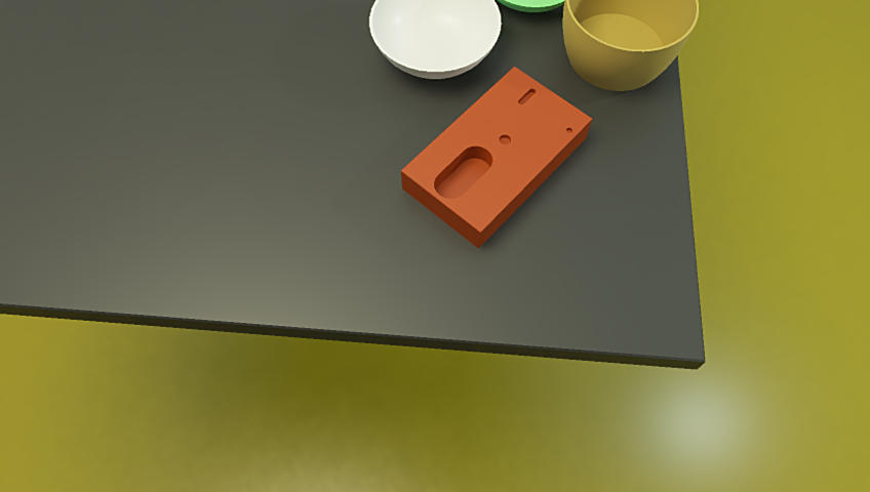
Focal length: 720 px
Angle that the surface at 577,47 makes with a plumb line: 7 deg
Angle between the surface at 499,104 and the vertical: 90 deg
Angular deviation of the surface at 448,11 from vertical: 49 deg
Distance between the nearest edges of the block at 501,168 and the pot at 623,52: 56 millimetres
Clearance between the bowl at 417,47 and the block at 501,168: 33 millimetres
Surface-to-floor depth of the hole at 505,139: 6 millimetres
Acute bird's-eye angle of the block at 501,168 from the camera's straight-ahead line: 41 deg
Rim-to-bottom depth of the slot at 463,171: 25 millimetres
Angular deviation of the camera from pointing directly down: 27 deg
